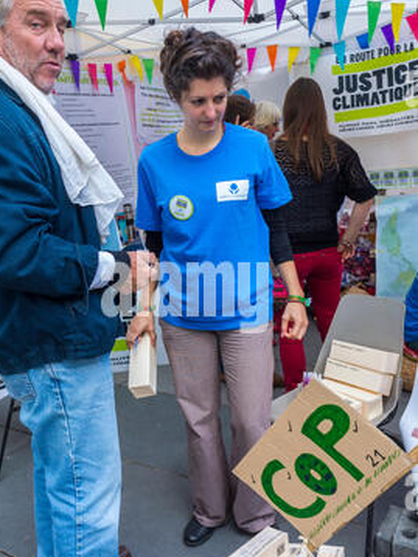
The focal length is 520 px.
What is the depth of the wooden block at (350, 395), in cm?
194.1
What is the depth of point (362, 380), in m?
2.006
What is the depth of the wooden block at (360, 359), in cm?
199.9
